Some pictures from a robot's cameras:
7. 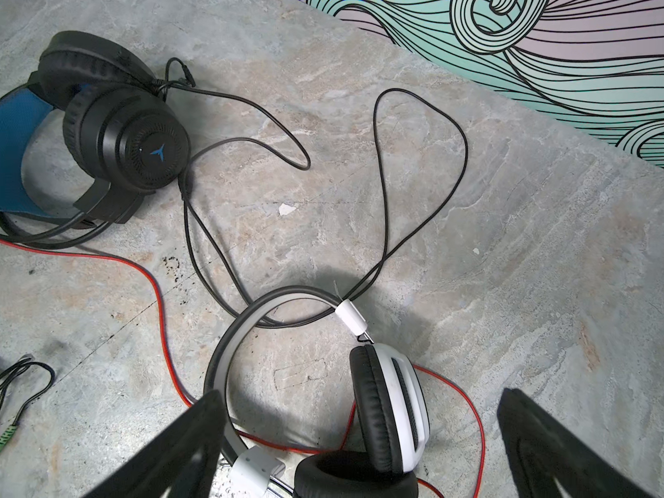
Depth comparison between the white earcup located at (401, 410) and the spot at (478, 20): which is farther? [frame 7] The spot at (478, 20).
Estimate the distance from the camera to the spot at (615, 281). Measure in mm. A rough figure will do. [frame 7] 335 millimeters.
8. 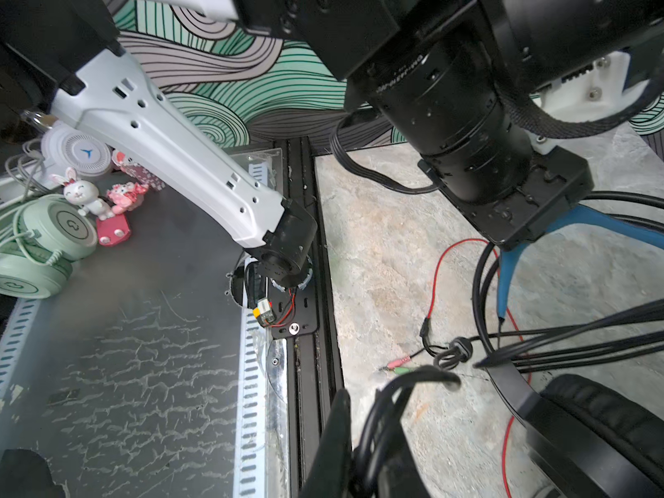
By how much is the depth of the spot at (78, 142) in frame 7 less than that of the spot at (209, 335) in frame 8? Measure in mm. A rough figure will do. 174 millimeters.
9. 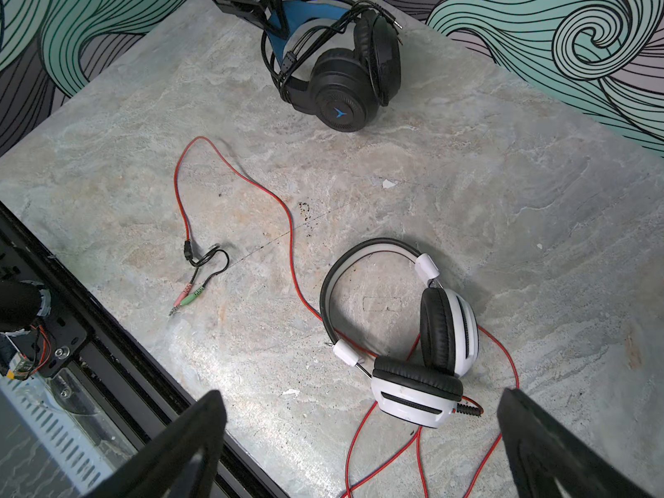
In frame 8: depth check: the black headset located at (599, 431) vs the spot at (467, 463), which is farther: The spot at (467, 463).
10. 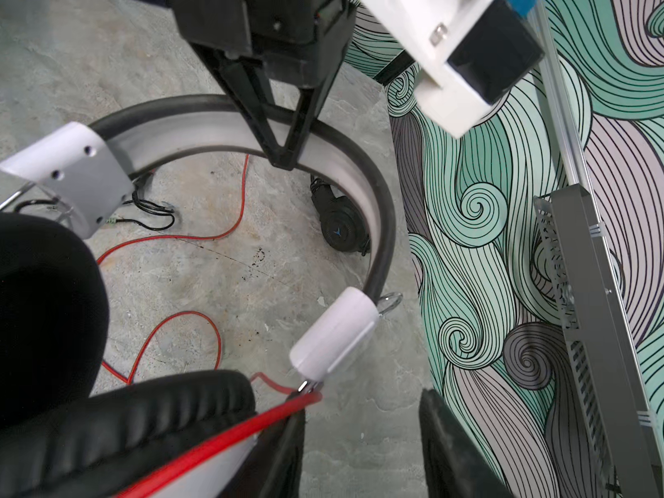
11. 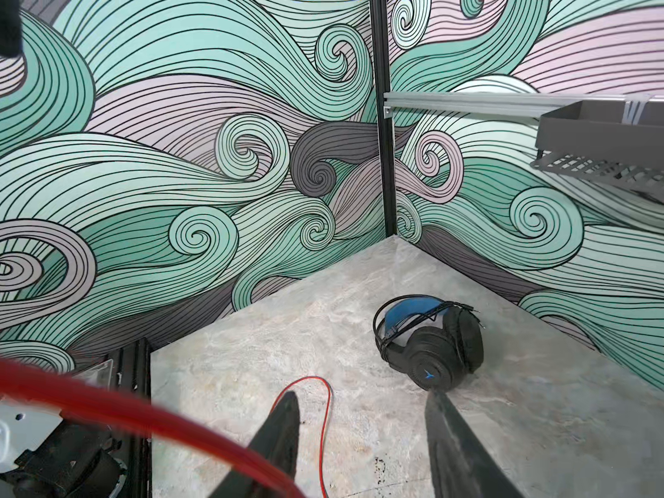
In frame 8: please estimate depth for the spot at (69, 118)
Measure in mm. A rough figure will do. 238 millimeters.
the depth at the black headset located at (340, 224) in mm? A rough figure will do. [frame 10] 507 millimeters.
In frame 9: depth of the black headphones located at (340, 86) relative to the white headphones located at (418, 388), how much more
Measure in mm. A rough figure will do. 75 millimeters.
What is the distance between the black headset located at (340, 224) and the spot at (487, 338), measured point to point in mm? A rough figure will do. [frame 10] 422 millimeters.
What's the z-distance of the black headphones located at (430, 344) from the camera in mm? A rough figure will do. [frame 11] 433 millimeters.
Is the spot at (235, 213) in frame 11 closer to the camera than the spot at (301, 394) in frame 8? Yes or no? No.
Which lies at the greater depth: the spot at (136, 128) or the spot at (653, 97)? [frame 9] The spot at (136, 128).
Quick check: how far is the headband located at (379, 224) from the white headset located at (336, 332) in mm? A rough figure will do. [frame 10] 58 millimeters.
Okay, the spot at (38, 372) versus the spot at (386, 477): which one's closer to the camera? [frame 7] The spot at (386, 477).
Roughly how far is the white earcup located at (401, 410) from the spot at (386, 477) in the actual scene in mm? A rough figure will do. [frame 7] 49 millimeters.
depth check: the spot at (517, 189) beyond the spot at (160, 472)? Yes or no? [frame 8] No.
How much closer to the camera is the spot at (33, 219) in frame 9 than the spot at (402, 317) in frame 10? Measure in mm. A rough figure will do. 166 millimeters.
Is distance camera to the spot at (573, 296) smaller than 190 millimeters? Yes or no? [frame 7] No.
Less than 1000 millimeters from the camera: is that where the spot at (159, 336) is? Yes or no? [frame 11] Yes.
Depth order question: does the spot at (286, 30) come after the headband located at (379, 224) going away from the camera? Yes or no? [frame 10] No.
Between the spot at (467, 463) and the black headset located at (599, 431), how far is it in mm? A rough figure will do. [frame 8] 271 millimeters.
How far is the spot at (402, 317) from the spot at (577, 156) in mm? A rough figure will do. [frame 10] 458 millimeters.
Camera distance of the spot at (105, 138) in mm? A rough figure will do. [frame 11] 557 millimeters.
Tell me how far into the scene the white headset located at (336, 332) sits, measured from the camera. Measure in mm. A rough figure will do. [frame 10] 106 millimeters.
